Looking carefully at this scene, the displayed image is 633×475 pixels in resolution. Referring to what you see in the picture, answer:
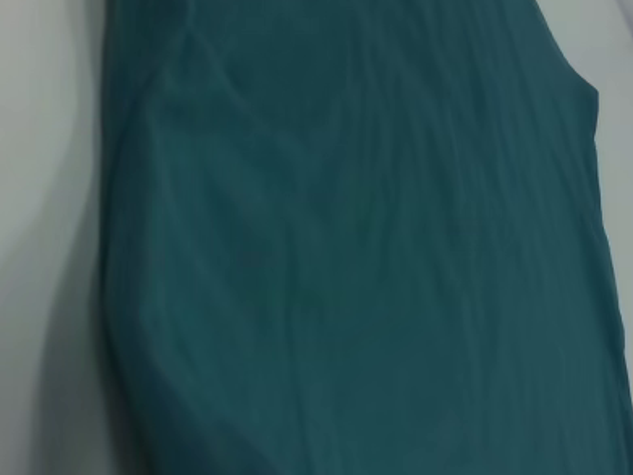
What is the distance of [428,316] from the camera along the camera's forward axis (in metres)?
0.411

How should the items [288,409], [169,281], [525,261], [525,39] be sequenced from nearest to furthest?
[169,281]
[288,409]
[525,261]
[525,39]

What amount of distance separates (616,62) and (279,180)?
0.796 m

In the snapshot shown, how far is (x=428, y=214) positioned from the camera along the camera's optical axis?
44.4cm

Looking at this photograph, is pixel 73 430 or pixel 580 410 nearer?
pixel 73 430

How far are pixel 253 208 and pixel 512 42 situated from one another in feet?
1.362

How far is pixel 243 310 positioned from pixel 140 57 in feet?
0.249

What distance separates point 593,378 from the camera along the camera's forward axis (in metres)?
0.624

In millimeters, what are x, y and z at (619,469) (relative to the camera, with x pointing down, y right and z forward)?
(140, 181, 608)

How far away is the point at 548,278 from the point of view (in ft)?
1.943

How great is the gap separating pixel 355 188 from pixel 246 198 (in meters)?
0.088

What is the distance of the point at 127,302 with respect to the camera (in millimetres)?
231

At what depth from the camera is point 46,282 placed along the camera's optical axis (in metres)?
0.215

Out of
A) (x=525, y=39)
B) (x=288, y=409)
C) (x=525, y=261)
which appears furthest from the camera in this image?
(x=525, y=39)

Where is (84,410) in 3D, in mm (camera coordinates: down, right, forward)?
(39, -51, 215)

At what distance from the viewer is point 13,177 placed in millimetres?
216

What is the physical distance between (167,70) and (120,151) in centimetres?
3.9

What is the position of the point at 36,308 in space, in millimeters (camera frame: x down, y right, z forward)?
(15, -61, 210)

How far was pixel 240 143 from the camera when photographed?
0.307m

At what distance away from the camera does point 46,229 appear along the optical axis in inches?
8.66

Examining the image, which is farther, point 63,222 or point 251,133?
point 251,133

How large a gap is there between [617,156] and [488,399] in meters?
0.522

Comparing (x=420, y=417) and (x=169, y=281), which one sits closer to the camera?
(x=169, y=281)
